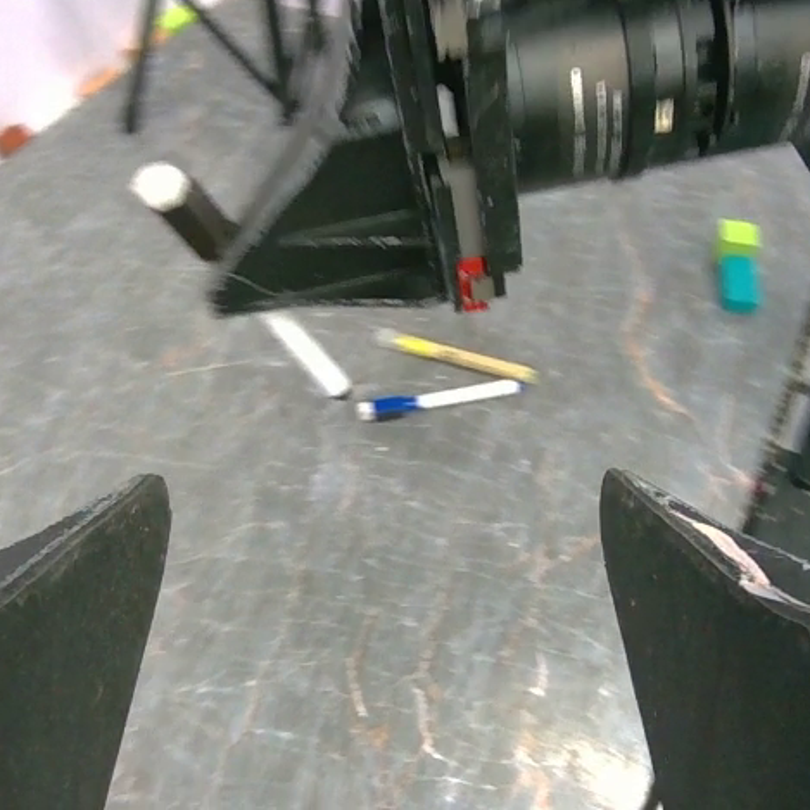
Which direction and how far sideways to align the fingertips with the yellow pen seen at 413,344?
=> 0.8 inches right.
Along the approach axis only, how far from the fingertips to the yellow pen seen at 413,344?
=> 11.7 inches.
